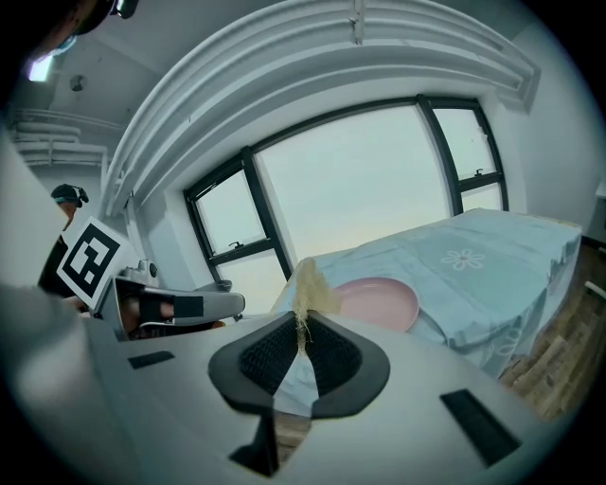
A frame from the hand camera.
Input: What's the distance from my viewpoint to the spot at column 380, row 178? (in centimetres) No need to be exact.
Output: 101 centimetres.
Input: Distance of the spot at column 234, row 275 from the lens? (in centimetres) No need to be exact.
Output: 150 centimetres.
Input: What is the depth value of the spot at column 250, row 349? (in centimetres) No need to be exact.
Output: 5 centimetres.
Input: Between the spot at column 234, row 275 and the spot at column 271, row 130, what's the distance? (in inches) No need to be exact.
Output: 58 inches.
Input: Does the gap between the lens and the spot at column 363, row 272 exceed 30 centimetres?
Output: Yes.
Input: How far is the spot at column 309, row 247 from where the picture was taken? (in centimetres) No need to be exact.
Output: 129 centimetres.
